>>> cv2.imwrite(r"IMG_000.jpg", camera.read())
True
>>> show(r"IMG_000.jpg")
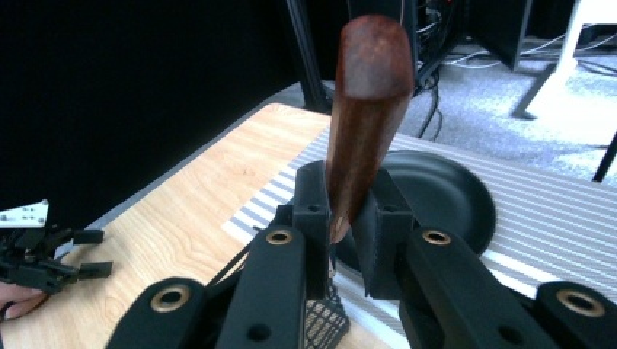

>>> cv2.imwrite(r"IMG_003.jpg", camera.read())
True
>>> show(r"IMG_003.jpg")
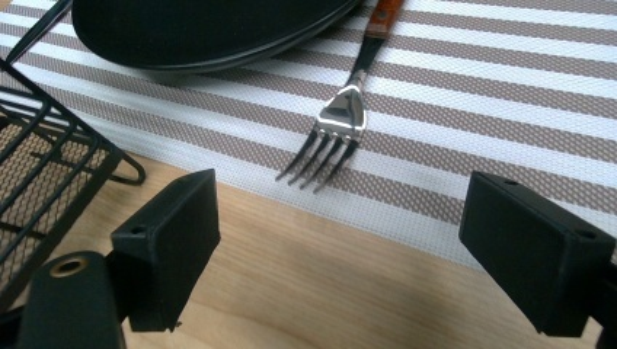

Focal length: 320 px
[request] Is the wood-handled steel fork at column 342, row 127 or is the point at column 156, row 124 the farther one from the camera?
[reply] the point at column 156, row 124
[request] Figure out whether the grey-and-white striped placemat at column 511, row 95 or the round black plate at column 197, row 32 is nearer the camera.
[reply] the grey-and-white striped placemat
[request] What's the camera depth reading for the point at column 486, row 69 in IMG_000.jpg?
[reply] 169.4cm
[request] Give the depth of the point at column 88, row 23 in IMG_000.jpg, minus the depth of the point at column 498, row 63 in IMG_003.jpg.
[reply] 83.5cm
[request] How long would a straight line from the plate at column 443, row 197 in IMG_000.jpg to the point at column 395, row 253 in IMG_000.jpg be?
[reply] 36.1cm
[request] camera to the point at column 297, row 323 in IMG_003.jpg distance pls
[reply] 11.7cm
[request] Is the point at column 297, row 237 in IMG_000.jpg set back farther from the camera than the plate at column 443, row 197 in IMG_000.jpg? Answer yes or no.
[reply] no
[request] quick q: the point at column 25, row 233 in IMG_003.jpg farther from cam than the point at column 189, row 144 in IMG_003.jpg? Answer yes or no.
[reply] no
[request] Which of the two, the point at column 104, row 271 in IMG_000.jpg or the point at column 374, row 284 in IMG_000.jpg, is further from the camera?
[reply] the point at column 104, row 271 in IMG_000.jpg
